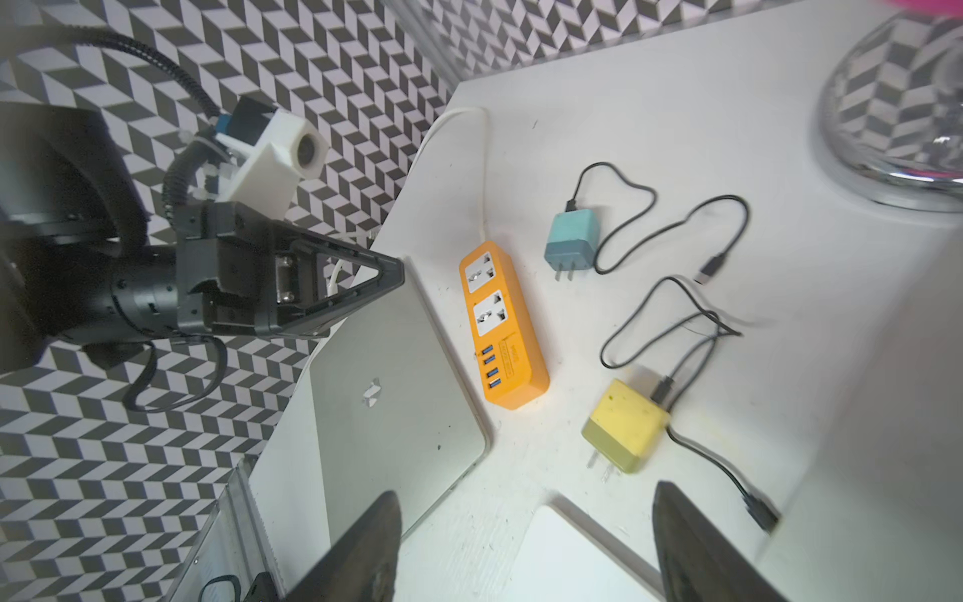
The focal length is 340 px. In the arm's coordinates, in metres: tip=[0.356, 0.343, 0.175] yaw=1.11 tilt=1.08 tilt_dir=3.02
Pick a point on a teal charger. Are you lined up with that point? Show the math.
Teal charger: pixel (573, 235)
Spot straight below the gripper: (643, 514)
Error right in the picture ≈ -0.013 m
Error up in the picture ≈ 0.200 m
Picture right, in the arm's axes = (cos(yaw), sin(yaw)) = (cos(1.11), sin(1.11)) = (0.445, 0.896)
Picture up, in the arm's axes = (-sin(yaw), cos(yaw)) = (-0.896, 0.445)
Move = error right · picture right + error up · picture up = -0.013 · (0.445, 0.896) + 0.200 · (-0.896, 0.445) = (-0.185, 0.077) m
New position = tip + move = (0.356, 0.343) + (-0.185, 0.077) = (0.171, 0.420) m
Distance to move = √((-0.185)² + 0.077²) = 0.200 m
Lined up (within 0.02 m)? 0.200 ≥ 0.02, so no
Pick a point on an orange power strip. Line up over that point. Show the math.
Orange power strip: pixel (513, 370)
Spot straight below the gripper: (643, 514)
Error right in the picture ≈ -0.076 m
Error up in the picture ≈ 0.094 m
Picture right, in the arm's axes = (cos(yaw), sin(yaw)) = (cos(1.11), sin(1.11)) = (0.445, 0.896)
Picture up, in the arm's axes = (-sin(yaw), cos(yaw)) = (-0.896, 0.445)
Move = error right · picture right + error up · picture up = -0.076 · (0.445, 0.896) + 0.094 · (-0.896, 0.445) = (-0.118, -0.026) m
New position = tip + move = (0.356, 0.343) + (-0.118, -0.026) = (0.238, 0.317) m
Distance to move = √((-0.118)² + (-0.026)²) = 0.121 m
Lined up already (within 0.02 m)? 0.121 ≥ 0.02, so no
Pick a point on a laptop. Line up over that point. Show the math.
Laptop: pixel (403, 437)
Spot straight below the gripper: (643, 514)
Error right in the picture ≈ -0.215 m
Error up in the picture ≈ 0.061 m
Picture right, in the arm's axes = (cos(yaw), sin(yaw)) = (cos(1.11), sin(1.11)) = (0.445, 0.896)
Picture up, in the arm's axes = (-sin(yaw), cos(yaw)) = (-0.896, 0.445)
Move = error right · picture right + error up · picture up = -0.215 · (0.445, 0.896) + 0.061 · (-0.896, 0.445) = (-0.150, -0.165) m
New position = tip + move = (0.356, 0.343) + (-0.150, -0.165) = (0.206, 0.178) m
Distance to move = √((-0.150)² + (-0.165)²) = 0.223 m
Lined up already (within 0.02 m)? 0.223 ≥ 0.02, so no
